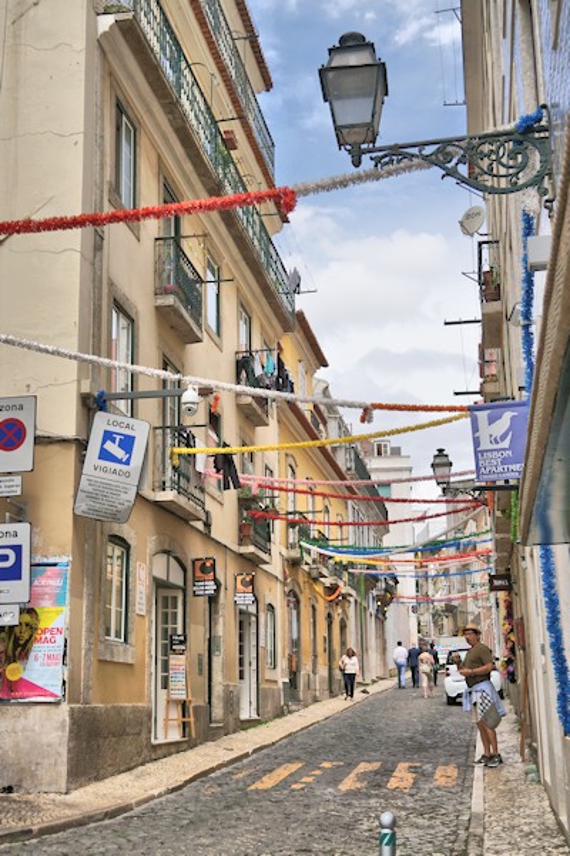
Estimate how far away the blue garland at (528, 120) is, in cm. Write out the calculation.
Edges: (514, 128), (545, 110)
Real size ≈ 21.6 cm
Apparent size = √((545 - 514)² + (128 - 110)²) = 36 px
Focal length ≈ 1080 px
Distance from the camera = focal length × real size / apparent size = 1080 × 21.6 / 36 = 648.0 cm
